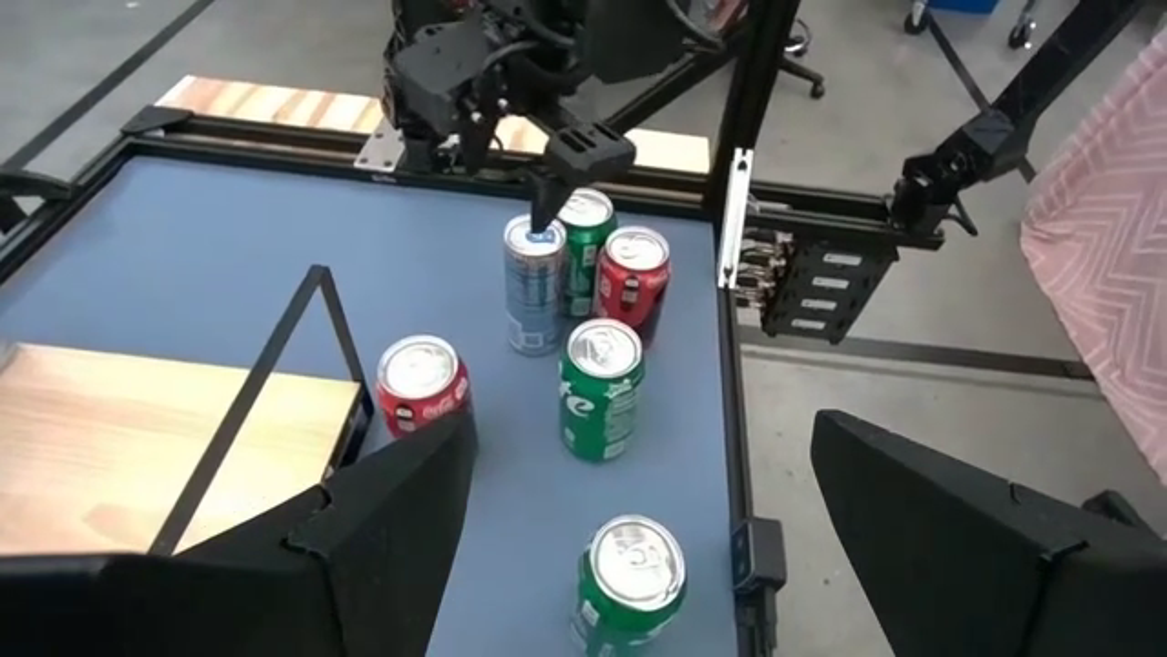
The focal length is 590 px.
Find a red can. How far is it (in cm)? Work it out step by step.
Pixel: (423, 387)
Endpoints: (378, 401), (458, 358)
Size in the image = √((458 - 378)² + (401 - 358)²) = 91 px
True size ≈ 6.2 cm
Distance = focal length · true size / size in the image = 590 · 6.2 / 91 = 40.2 cm
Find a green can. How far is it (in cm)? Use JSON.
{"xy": [588, 234], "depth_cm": 52.7}
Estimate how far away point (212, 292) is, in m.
0.606
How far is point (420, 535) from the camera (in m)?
0.081
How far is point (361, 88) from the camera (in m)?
2.460
